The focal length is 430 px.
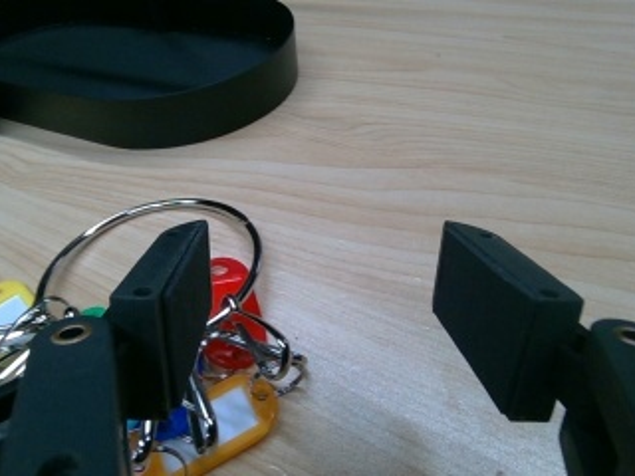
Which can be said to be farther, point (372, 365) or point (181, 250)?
point (372, 365)

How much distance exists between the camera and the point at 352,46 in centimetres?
30.6

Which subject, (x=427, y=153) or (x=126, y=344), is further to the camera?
(x=427, y=153)

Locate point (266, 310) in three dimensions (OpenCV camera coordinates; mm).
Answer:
(-18, 26, 155)

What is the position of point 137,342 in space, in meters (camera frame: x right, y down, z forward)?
(-0.029, 0.017, 0.068)

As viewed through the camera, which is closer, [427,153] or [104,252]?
[104,252]

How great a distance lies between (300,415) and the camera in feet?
0.424

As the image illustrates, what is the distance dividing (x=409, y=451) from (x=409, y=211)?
0.321ft

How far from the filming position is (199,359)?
0.138 meters

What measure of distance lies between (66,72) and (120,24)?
0.086 m

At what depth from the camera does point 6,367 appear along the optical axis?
0.435ft

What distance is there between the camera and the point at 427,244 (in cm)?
17.4

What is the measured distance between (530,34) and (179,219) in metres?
0.268

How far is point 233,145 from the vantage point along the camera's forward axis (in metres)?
0.228

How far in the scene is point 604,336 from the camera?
0.221ft

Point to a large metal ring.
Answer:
(157, 225)

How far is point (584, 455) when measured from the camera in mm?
65

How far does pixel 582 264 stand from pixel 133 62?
0.305 meters
